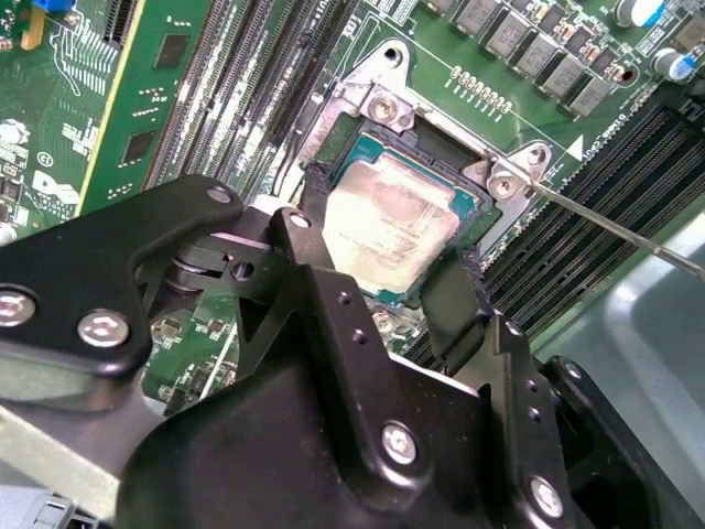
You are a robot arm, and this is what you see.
What depth does the camera see the spot at pixel <234, 136> at? No need to be exact. Reply in plain English.
The depth is 0.14 m.
Camera distance of the spot at pixel <609, 181>? No need to be exact. Reply in plain English.
Depth: 0.14 m.
Report the depth value at the spot at pixel <437, 105>. No need to be exact. Reply in plain English.
Its depth is about 0.13 m.
How far from the spot at pixel <562, 422> is the spot at pixel <609, 181>? No need to be exact. Reply in plain English.
Approximately 0.09 m.
Can you tell how far the spot at pixel <294, 407> is from the camera? No need to be exact. Reply in plain English.
0.07 m, roughly.
Estimate the distance that separates the spot at pixel <437, 105> and the spot at pixel <340, 328>. No need to be exact. Reply in plain English.
Roughly 0.09 m.
In this photo, does the spot at pixel <562, 422> lie less than 0.2 m from the point the shot was taken from?
yes
Let me know whether the spot at pixel <340, 328> is farther from the camera than 0.2 m.
no
